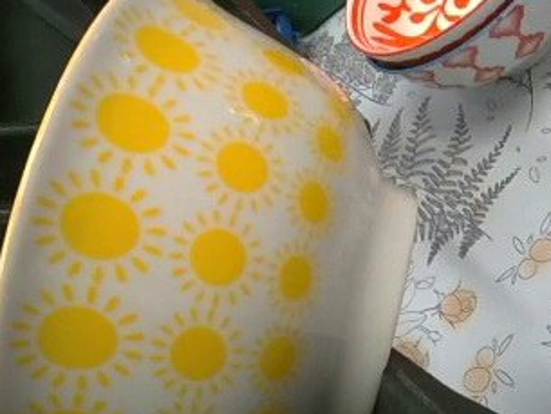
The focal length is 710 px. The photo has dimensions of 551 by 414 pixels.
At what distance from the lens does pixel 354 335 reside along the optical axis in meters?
0.119

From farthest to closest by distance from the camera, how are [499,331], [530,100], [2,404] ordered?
[530,100], [499,331], [2,404]

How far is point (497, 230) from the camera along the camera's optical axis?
332mm

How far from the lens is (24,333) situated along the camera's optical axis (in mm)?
94

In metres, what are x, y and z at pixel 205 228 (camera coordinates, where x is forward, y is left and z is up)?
(0.102, 0.010, -0.003)

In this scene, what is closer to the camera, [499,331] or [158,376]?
[158,376]

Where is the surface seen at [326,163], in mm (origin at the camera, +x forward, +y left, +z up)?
(115, -8, 7)

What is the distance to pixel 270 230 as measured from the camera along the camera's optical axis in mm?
106

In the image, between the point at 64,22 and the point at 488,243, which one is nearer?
the point at 64,22

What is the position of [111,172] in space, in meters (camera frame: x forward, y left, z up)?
(0.098, 0.023, 0.005)

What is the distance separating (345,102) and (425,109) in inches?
11.71

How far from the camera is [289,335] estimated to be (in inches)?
4.28

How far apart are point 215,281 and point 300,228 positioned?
0.63 inches

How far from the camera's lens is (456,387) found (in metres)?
0.305

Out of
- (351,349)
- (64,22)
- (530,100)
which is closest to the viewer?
(351,349)

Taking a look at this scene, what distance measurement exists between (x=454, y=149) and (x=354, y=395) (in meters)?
0.281

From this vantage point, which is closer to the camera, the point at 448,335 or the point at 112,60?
the point at 112,60

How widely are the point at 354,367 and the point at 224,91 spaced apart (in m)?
0.050

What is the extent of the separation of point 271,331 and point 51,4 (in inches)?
4.07

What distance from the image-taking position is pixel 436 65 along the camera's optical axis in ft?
1.095

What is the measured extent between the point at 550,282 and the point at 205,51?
22.6 centimetres

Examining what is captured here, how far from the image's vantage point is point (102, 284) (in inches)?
3.80

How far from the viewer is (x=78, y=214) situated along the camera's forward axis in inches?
3.77
